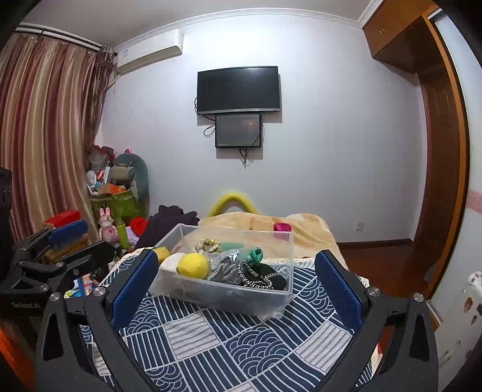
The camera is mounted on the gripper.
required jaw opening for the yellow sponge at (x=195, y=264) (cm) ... 4.8
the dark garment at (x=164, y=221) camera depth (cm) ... 90.9
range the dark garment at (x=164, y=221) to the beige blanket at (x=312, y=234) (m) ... 0.727
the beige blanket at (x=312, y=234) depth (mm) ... 802
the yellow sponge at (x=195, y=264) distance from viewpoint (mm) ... 263
